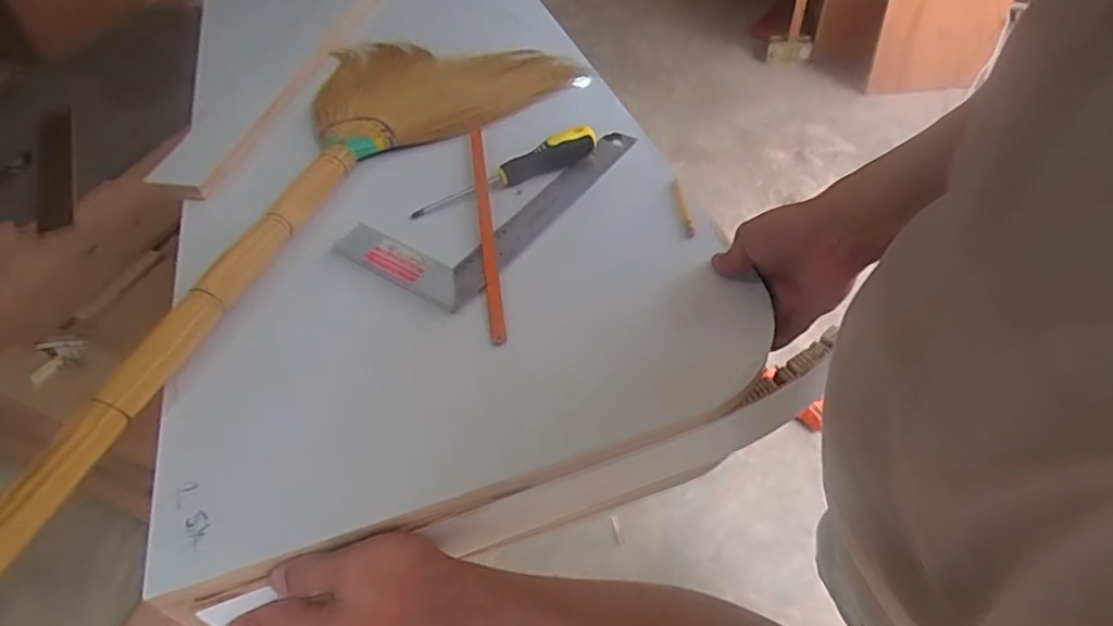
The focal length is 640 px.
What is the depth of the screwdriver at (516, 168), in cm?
65.0
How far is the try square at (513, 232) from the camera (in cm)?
65.0
